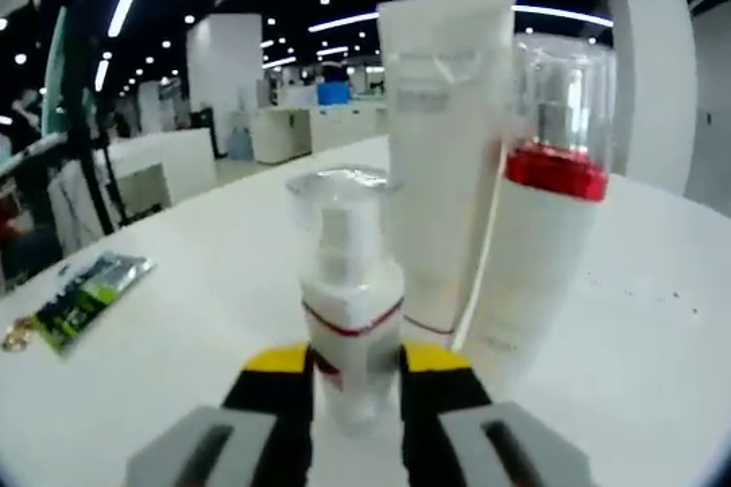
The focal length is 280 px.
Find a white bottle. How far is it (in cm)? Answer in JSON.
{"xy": [352, 281], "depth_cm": 8.0}
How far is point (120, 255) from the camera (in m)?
0.26
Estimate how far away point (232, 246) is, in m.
0.28
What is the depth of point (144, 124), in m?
3.67
